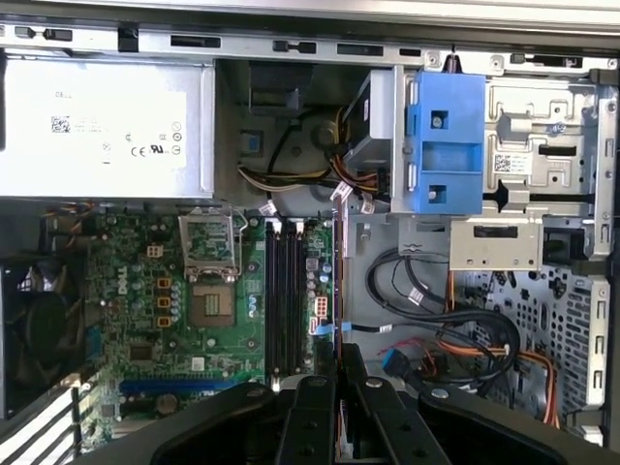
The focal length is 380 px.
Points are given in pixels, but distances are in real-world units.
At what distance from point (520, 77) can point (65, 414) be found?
0.453 meters

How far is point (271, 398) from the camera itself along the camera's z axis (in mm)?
103

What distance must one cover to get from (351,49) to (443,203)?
0.103 meters

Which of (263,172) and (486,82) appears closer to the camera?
(486,82)

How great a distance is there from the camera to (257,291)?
0.369 m

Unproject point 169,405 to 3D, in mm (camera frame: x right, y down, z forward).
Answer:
(-136, 162, 366)

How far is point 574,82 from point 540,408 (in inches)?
9.18

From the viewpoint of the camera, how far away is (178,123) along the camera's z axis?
0.220m

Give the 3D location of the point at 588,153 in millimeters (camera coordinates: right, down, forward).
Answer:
(174, -52, 237)

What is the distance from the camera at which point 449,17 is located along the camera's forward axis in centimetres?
21.4

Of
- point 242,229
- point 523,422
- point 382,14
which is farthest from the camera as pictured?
point 242,229

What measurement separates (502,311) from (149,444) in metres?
0.343

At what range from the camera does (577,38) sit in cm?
22.2

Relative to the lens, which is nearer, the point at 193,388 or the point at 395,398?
the point at 395,398

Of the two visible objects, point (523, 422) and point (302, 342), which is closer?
point (523, 422)

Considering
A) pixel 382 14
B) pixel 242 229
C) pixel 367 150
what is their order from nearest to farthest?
pixel 382 14 < pixel 367 150 < pixel 242 229

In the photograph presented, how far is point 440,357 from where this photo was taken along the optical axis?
38.0 centimetres

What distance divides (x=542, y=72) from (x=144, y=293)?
0.359m

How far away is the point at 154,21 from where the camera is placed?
0.670 feet

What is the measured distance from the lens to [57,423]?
33.4 cm

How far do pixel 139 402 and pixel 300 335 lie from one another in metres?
0.167

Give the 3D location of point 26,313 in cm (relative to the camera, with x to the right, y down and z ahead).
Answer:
(-18.1, 4.9, 24.2)

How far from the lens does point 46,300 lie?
26.3 cm
